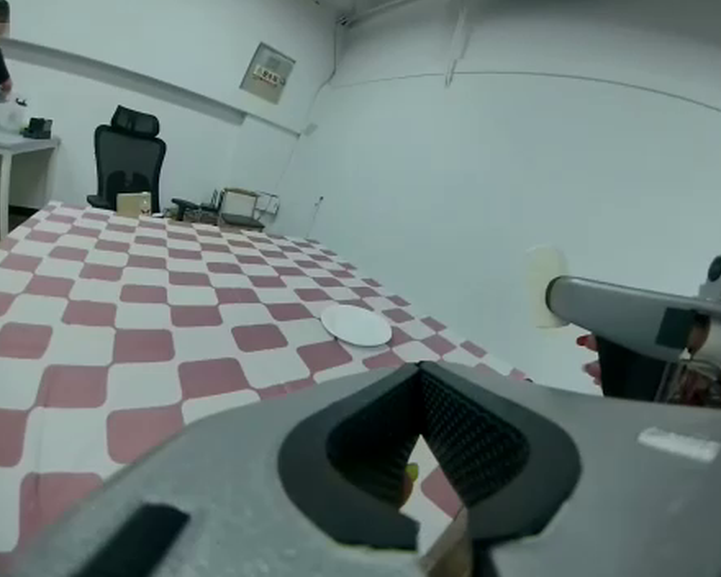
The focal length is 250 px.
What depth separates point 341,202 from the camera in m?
2.15

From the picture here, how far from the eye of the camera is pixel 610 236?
0.81 m

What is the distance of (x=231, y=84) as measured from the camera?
1.90 meters

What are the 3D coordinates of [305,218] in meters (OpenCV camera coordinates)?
(-0.588, -0.714, 2.541)

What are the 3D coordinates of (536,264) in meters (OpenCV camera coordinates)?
(0.112, -0.012, 0.133)

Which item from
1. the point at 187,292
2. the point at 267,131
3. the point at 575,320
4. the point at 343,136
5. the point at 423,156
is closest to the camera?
the point at 575,320

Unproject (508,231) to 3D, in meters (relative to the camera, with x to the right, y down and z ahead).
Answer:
(0.816, -0.299, 1.185)

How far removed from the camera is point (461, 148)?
1338 millimetres

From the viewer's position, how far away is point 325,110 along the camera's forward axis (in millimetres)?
2363

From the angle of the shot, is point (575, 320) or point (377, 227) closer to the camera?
point (575, 320)

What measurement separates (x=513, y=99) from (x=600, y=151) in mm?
635

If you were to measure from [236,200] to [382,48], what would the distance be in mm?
2171

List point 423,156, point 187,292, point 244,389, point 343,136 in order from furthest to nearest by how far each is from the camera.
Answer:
point 343,136, point 423,156, point 187,292, point 244,389

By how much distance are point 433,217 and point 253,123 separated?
2.23m

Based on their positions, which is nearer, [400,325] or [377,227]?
[400,325]

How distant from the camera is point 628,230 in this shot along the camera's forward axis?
2.431 ft

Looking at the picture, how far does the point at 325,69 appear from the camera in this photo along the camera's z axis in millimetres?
2289

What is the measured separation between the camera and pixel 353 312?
1.926ft

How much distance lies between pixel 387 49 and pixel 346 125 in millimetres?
881

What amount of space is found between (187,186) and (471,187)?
2.69m

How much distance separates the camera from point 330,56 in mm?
2215

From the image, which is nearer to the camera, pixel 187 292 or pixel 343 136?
pixel 187 292

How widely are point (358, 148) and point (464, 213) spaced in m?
1.22
